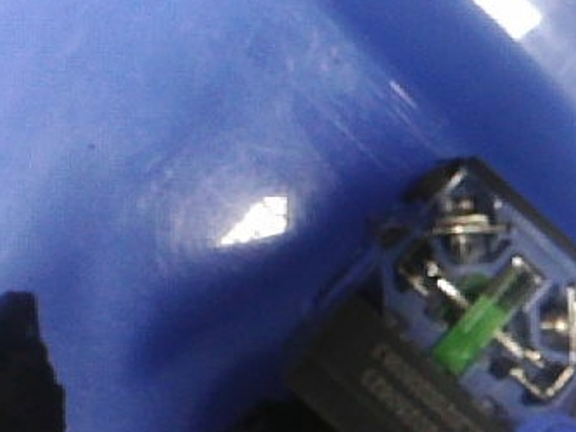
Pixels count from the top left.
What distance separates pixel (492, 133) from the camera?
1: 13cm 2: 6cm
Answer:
1
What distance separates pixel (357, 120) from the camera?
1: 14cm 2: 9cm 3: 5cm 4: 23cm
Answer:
1
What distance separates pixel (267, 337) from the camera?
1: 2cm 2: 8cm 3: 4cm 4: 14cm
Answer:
4
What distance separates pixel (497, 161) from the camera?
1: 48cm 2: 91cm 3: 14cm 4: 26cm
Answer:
3
